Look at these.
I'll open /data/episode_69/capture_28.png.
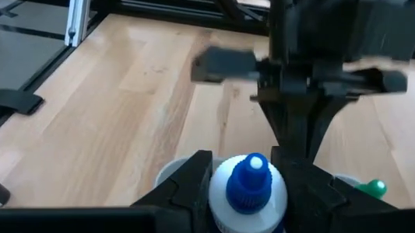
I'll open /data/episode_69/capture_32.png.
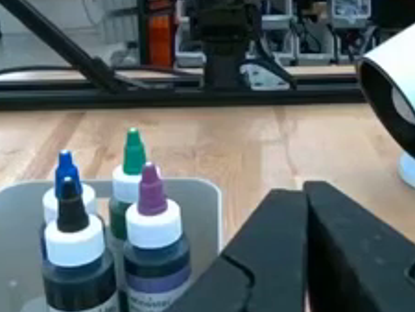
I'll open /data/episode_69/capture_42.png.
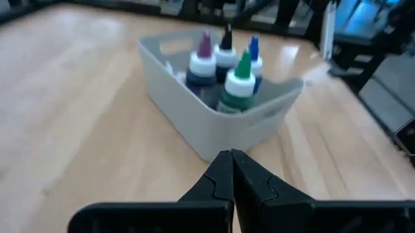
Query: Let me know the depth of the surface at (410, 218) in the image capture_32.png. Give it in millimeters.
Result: Close to 484 millimeters.
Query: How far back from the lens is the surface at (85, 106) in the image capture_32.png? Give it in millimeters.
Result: Estimated at 762 millimeters.
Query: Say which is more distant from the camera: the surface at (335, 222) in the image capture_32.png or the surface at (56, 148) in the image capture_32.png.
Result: The surface at (56, 148) in the image capture_32.png.
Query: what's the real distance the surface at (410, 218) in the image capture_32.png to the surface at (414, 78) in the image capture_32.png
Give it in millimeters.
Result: I get 114 millimeters.
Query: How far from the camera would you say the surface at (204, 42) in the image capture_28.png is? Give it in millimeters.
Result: That's 398 millimeters.
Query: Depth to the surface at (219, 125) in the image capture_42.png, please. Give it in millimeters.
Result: Approximately 200 millimeters.
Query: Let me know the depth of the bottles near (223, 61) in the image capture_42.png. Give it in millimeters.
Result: Somewhere near 241 millimeters.
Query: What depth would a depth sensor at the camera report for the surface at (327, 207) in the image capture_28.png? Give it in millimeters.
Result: Depth: 60 millimeters.
